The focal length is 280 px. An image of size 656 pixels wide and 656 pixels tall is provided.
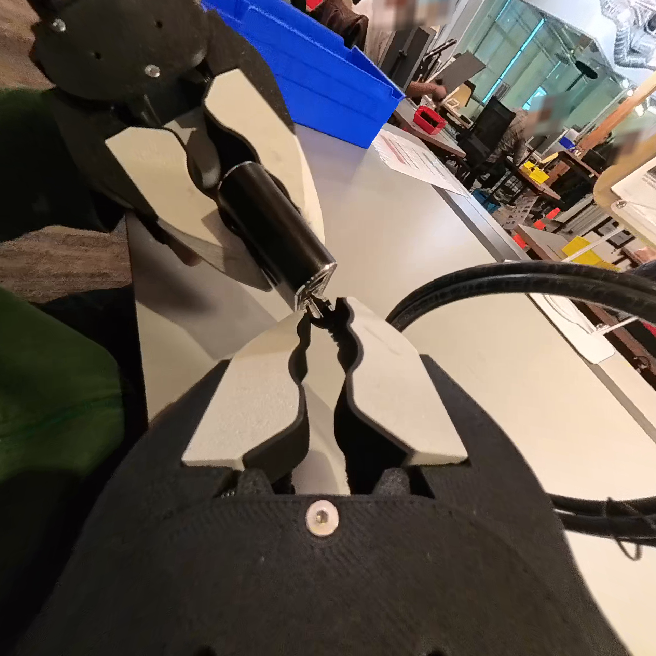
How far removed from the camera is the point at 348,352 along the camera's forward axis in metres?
0.108

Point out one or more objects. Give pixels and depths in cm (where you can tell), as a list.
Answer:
- blue bin (319, 81): 41.6 cm
- printed sheet (419, 161): 67.2 cm
- pale grey tabletop (443, 270)

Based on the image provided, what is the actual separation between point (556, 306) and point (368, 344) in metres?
0.560

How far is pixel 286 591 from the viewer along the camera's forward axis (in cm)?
4.2

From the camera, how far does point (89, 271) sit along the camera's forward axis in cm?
103.5

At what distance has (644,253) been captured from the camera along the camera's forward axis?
282.9cm

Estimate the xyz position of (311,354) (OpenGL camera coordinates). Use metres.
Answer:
(-0.013, -0.020, -0.208)

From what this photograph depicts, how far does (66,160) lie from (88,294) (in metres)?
0.252

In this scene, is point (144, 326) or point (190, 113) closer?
point (190, 113)

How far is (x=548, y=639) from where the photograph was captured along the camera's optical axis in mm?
38

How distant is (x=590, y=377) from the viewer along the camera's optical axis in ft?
1.337

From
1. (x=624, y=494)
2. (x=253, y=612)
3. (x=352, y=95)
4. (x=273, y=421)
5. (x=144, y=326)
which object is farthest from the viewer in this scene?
(x=352, y=95)

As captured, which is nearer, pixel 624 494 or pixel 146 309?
pixel 146 309

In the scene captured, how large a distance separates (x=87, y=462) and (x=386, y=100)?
0.615 m

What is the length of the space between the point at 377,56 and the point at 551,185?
5.005 meters

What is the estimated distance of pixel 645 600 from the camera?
0.708ft

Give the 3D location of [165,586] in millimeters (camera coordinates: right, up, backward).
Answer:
(-25, -40, -42)

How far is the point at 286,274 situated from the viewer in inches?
4.20
